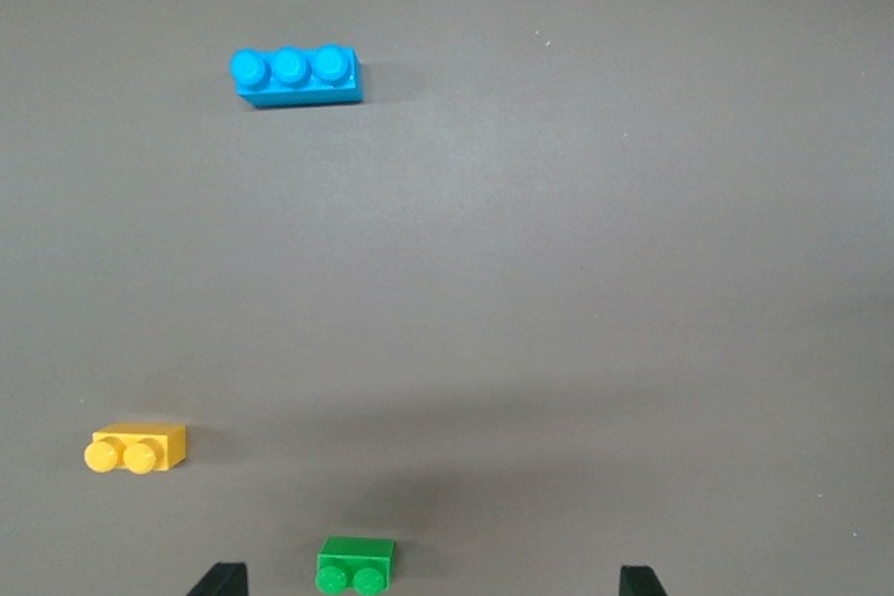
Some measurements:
Prompt: If a flashlight at the yellow block at (143, 449) were aimed straight at the green brick at (350, 562), which way across the photo would its beam point, left or right?
Response: right

Prompt: Using screen coordinates where y increases downward, is the dy needed to move a cursor from the yellow block at (143, 449) to the green brick at (350, 562) negative or positive?
Response: positive

Prompt: Dragging the mouse pointer from the yellow block at (143, 449) to the green brick at (350, 562) in this image, which way would it move, left or right?
Response: right

